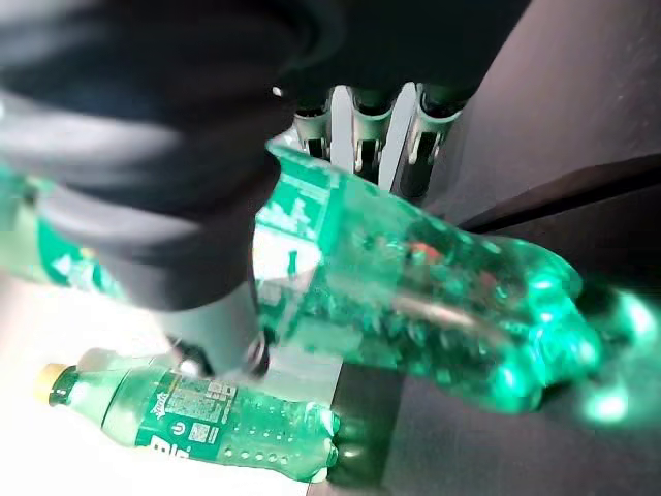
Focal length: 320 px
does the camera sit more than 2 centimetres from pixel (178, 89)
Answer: yes
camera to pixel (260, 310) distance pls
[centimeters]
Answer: 9.8 centimetres
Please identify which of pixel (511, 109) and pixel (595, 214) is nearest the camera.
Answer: pixel (595, 214)
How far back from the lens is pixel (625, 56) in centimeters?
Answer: 11.2 centimetres
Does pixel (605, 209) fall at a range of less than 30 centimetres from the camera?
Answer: yes
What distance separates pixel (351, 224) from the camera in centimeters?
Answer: 9.9 centimetres
